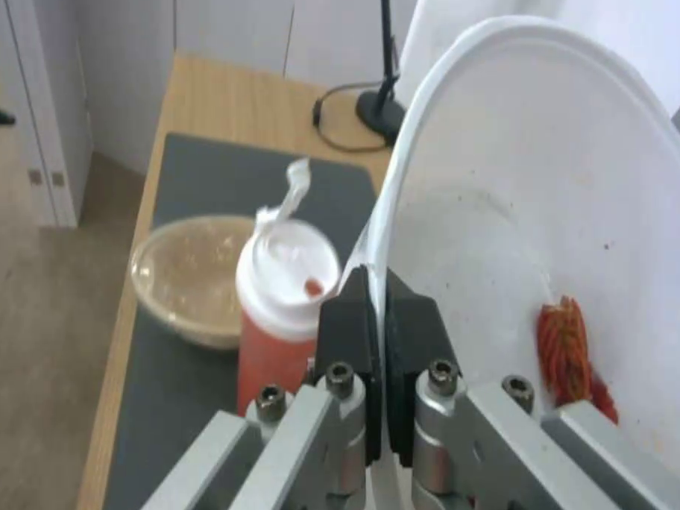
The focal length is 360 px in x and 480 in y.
- Distance between the surface at (128, 150) and the surface at (8, 356) please
- It comes to 74.4 centimetres.
- The surface at (136, 177) is how far from the camera?
- Estimated at 165.5 centimetres.
- Who's closer to the camera, the surface at (635, 54) or the surface at (666, 180)?
- The surface at (666, 180) is closer to the camera.
- i need the depth for the surface at (539, 255)
- I'd estimate 22.0 centimetres.
- Quick one: depth of the surface at (128, 150)?
- Its depth is about 158.3 centimetres.
